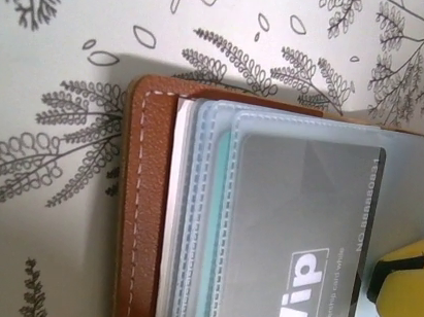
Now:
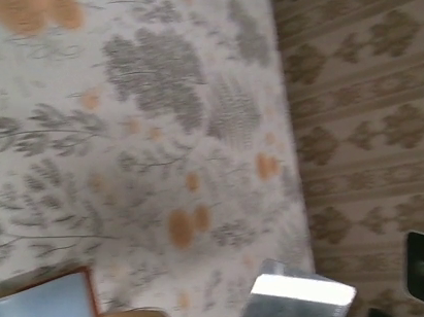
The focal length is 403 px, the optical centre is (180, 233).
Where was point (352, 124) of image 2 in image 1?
out of view
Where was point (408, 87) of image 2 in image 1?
out of view
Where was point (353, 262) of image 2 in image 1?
out of view
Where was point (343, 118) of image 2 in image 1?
out of view
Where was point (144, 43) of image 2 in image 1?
out of view
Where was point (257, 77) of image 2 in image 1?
out of view
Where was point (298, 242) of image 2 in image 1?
out of view
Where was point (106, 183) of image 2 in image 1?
out of view
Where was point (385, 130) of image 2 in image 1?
out of view
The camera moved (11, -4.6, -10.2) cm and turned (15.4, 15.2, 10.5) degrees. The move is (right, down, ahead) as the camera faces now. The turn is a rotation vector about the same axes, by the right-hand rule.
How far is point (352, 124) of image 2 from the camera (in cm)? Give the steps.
In image 1: out of view, so can't triangulate
Estimated depth: about 65.9 cm
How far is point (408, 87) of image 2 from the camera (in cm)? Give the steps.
In image 1: out of view, so can't triangulate
Estimated depth: about 60.6 cm
